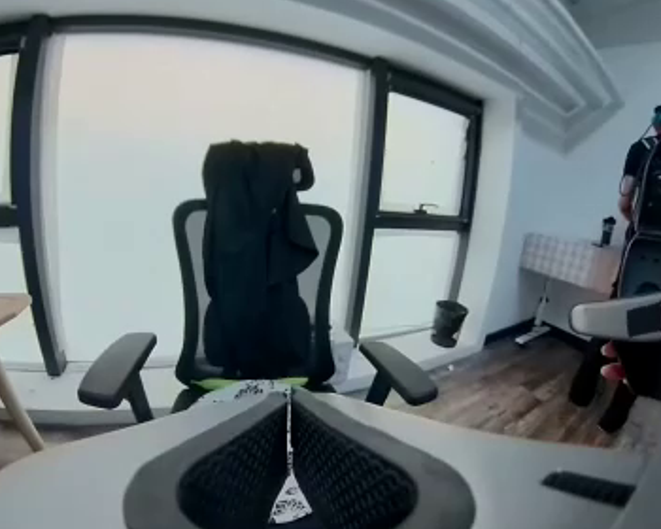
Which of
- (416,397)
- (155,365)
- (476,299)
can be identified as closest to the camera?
(416,397)

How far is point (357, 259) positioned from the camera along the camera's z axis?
1.597 metres

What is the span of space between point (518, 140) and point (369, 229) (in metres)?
1.200

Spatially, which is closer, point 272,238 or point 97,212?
point 272,238

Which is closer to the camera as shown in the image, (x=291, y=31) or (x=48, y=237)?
(x=48, y=237)

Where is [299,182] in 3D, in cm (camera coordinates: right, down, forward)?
(-9.5, -26.3, 88.4)

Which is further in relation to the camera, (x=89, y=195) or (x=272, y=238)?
(x=89, y=195)

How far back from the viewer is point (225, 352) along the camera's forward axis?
76.0 cm

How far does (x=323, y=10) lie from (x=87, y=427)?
6.653 feet

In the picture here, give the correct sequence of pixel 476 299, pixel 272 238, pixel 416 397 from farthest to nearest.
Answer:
pixel 476 299
pixel 272 238
pixel 416 397

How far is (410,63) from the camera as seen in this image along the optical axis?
4.415 feet

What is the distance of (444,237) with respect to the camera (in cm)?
194.9

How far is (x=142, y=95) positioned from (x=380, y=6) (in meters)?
1.118

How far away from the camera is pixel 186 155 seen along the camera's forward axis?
1099 mm

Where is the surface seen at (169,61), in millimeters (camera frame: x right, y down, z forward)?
(-672, -895, 944)

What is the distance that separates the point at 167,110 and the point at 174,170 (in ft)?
0.898

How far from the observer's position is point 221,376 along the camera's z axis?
768 mm

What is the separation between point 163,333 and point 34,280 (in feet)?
2.181

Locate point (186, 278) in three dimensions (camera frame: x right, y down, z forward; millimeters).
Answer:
(-403, 43, 731)

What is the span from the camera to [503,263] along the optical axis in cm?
187.9

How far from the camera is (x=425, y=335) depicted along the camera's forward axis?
203.3 cm

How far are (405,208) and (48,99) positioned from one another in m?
1.917

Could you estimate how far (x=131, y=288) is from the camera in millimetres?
1135
